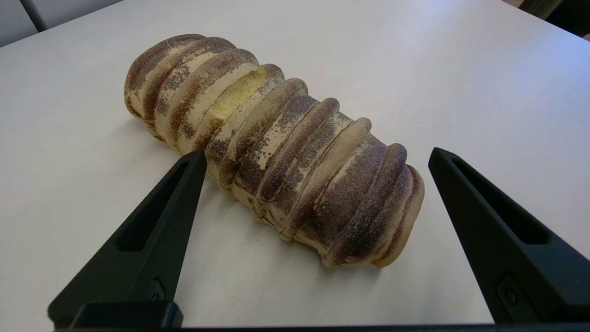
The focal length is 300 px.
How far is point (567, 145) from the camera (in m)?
0.219
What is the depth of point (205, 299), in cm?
12.3
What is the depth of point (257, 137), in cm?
12.3
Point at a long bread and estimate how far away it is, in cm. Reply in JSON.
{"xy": [276, 147], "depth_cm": 12.2}
